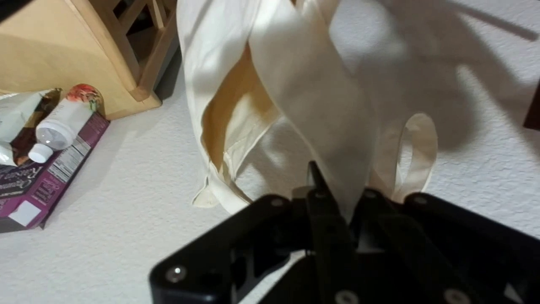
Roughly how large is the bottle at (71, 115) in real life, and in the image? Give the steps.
Actual size: about 20.7 cm
Edges: (31, 159), (96, 89)
Apparent size = sqrt((96 - 31)^2 + (159 - 89)^2) = 96 px
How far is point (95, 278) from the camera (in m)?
0.453
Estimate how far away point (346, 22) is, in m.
0.751
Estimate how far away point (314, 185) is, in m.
0.142
